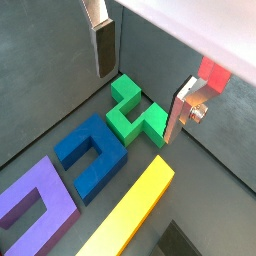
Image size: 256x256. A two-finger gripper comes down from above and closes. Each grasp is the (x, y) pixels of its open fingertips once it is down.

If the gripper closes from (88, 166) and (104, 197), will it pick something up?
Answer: Yes

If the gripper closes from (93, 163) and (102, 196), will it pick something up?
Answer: Yes

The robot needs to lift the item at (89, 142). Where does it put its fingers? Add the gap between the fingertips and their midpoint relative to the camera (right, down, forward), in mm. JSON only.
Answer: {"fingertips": [[66, 134], [86, 164]], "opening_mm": 74, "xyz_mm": [-99, 30, 319]}

